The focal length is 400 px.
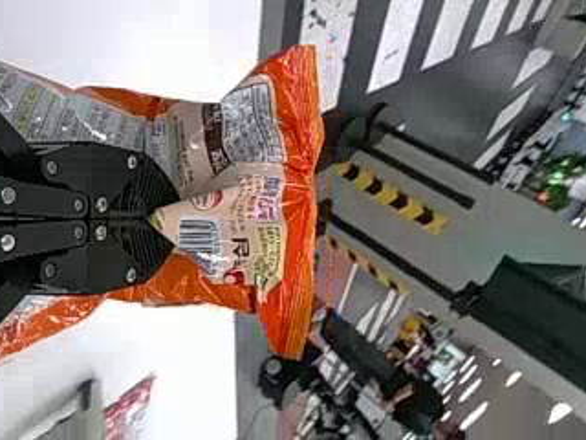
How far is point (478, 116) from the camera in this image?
5.107 m

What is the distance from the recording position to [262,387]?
12.892 ft

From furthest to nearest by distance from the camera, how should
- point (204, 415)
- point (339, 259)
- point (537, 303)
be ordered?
point (339, 259)
point (537, 303)
point (204, 415)

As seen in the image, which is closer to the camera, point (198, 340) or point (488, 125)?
point (198, 340)

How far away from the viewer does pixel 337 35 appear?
1950mm

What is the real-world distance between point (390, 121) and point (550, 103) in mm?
10294

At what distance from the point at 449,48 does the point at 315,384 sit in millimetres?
3198

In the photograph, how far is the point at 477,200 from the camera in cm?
262.5

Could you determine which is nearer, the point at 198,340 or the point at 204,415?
the point at 198,340

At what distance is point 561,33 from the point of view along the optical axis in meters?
5.187

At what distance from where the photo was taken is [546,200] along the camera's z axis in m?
9.348

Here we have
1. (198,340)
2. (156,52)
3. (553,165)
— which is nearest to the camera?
(156,52)

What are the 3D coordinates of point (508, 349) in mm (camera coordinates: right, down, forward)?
(1313, 790, 2377)

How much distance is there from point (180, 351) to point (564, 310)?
1.341 metres

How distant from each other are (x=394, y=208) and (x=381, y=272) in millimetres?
556

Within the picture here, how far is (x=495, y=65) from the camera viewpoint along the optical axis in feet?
14.384

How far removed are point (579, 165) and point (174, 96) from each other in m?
11.220

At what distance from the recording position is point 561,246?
7.810 ft

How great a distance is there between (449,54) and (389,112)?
0.874m

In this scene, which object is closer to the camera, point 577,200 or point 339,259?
point 339,259

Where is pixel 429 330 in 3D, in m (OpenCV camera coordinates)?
(3.691, 3.005, 10.639)

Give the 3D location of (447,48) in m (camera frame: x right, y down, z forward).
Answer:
(1.224, -1.358, 3.087)

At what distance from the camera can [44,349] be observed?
0.594 meters
